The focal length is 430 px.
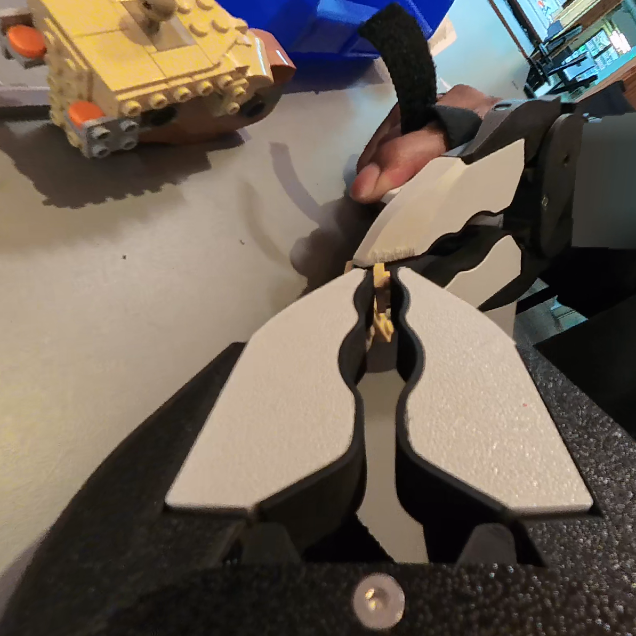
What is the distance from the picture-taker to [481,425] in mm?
72

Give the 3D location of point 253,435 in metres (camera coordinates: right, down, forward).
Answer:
(-0.010, 0.020, 0.076)

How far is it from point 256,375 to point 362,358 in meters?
0.028

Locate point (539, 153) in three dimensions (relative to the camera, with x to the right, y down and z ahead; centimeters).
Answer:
(10.2, -7.6, 18.0)

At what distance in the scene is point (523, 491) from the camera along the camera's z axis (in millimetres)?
61

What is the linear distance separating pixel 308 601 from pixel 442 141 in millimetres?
175

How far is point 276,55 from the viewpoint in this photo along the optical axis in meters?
0.180

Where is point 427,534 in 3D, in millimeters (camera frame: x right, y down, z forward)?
(48, 92, 179)

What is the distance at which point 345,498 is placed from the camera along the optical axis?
2.89 inches

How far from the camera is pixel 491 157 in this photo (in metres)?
0.161

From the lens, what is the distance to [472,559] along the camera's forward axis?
0.055 m

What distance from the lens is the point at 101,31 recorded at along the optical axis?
4.92 inches

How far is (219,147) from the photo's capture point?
20.5 centimetres

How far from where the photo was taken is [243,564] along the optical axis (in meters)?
0.057
